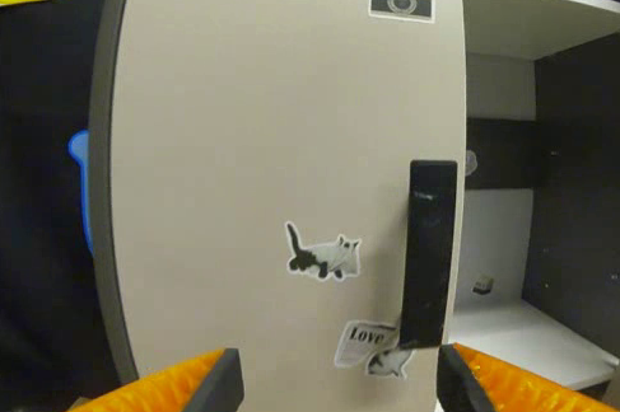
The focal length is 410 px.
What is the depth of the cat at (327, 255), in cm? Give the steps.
True span ~ 4.7 cm
Edges: (292, 248), (358, 262)
Span in the image = sqrt((358 - 292)**2 + (262 - 248)**2) = 67 px
Depth = focal length * true span / span in the image = 410 * 4.7 / 67 = 28.8 cm
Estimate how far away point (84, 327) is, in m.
0.643
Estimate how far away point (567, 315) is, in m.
0.491
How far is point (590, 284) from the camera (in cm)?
45.0
